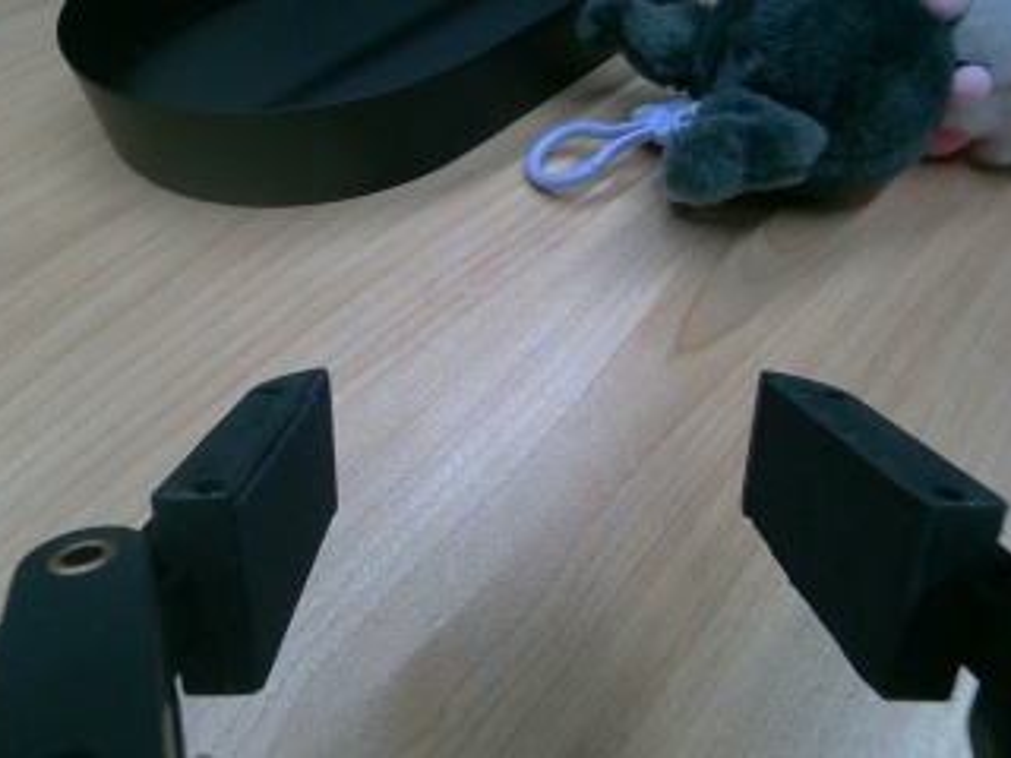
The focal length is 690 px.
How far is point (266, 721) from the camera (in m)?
0.118
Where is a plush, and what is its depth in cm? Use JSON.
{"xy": [813, 74], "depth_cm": 16.2}
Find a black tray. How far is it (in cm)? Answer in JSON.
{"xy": [241, 118], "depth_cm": 18.0}
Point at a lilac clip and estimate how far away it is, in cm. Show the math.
Position in the image: (636, 134)
Opposite edges: (528, 176), (690, 98)
Size in the image = sqrt((690 - 528)**2 + (176 - 98)**2) = 180 px
Actual size ~ 5.2 cm
Depth = focal length * actual size / size in the image = 690 * 5.2 / 180 = 19.9 cm
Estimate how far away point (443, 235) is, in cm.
19.2
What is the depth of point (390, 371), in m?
0.163
